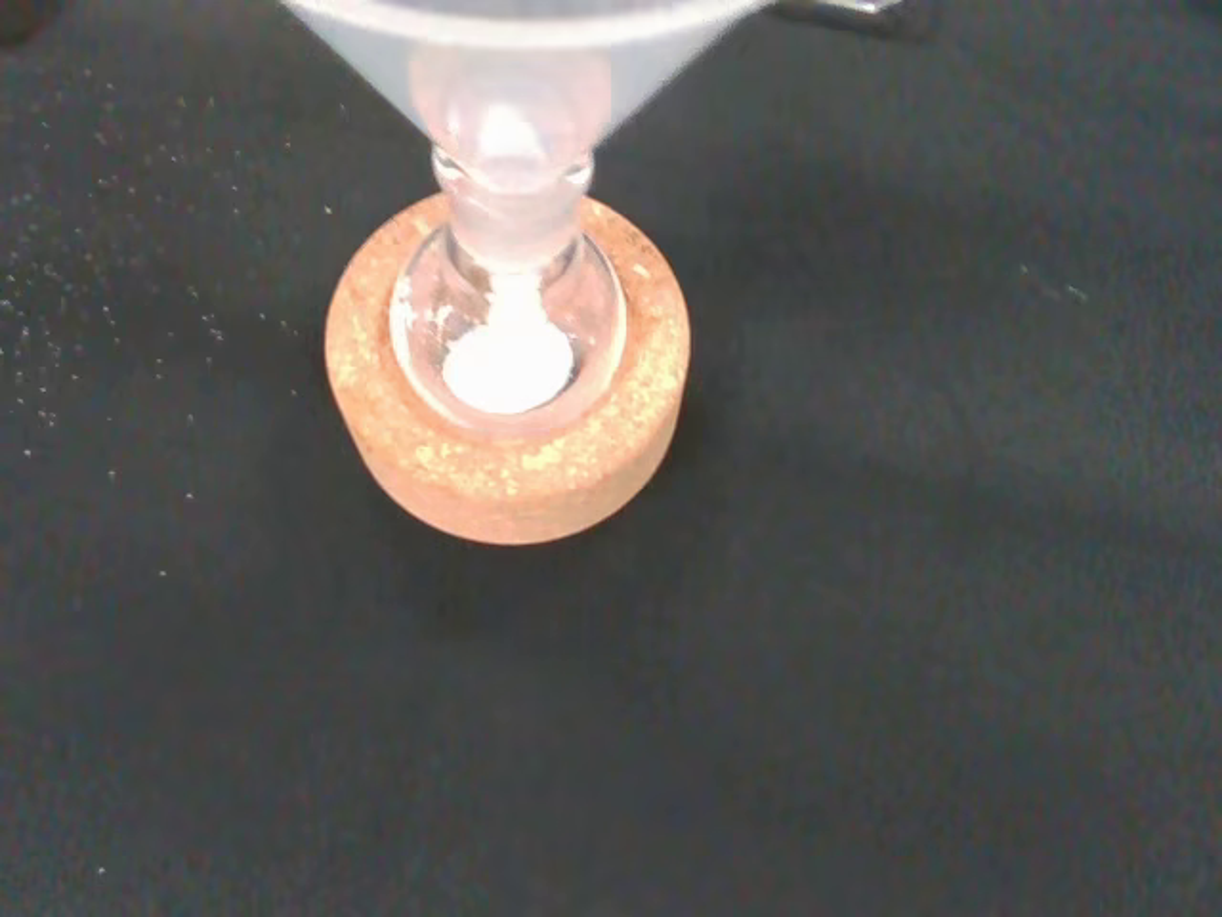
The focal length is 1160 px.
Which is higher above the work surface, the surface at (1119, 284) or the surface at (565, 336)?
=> It's the surface at (565, 336).
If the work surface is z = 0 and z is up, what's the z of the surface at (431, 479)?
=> Its height is 0.027 meters.
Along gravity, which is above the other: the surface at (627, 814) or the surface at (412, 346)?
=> The surface at (412, 346) is higher.
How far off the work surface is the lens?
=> The camera is at 0.254 meters.
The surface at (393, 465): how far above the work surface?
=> It's 0.026 meters up.
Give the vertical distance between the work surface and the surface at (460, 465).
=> Its height is 0.028 meters.
